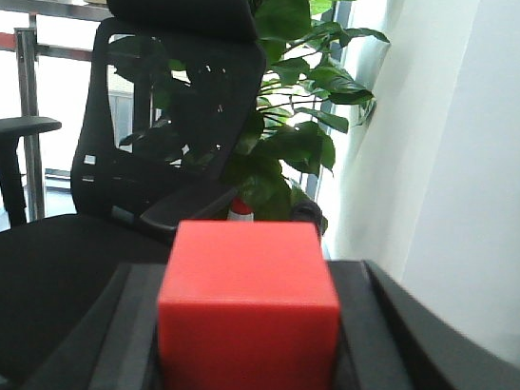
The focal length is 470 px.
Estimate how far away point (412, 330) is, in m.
0.082
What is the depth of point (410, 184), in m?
1.158
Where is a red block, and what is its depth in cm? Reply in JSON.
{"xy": [250, 306], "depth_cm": 7.8}
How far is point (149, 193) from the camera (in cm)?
123.2
